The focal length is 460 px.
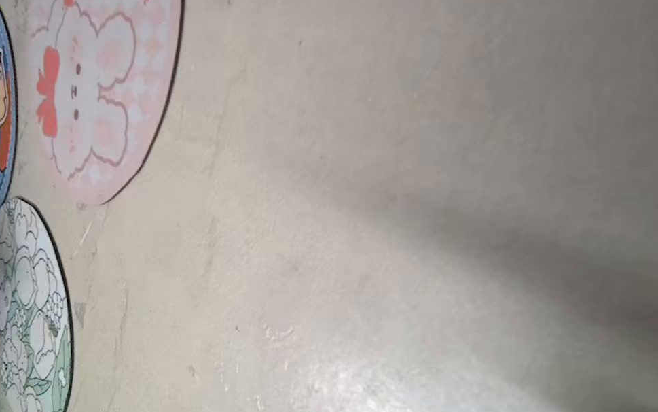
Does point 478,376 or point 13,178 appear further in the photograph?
point 13,178

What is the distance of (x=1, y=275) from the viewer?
0.351 metres

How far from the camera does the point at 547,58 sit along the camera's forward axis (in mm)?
133

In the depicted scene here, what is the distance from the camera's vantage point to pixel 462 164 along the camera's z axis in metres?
0.142

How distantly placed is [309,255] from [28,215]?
0.268 metres

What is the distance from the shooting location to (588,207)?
127 mm

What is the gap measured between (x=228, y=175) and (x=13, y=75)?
0.252 meters

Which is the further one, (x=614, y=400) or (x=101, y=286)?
(x=101, y=286)

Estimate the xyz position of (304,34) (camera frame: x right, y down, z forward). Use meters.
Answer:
(-0.011, -0.056, 0.173)

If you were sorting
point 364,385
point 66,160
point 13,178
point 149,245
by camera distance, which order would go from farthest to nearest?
1. point 13,178
2. point 66,160
3. point 149,245
4. point 364,385

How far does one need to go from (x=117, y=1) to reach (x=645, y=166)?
0.767ft

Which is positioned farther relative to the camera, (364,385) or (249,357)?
(249,357)

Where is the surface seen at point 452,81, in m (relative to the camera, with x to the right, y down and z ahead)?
(0.032, -0.031, 0.145)

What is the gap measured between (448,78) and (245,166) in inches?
3.14

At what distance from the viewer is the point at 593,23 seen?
128 mm

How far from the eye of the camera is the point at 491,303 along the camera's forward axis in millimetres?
137

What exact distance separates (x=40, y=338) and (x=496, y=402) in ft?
1.036

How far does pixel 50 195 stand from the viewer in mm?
291

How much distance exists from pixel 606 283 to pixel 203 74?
15.9cm

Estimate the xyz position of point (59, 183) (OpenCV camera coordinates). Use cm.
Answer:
(-18.4, -1.6, 28.4)

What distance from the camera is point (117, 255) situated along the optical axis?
0.792ft

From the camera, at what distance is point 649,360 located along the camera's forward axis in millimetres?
119

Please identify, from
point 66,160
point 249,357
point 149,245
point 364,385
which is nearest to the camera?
point 364,385
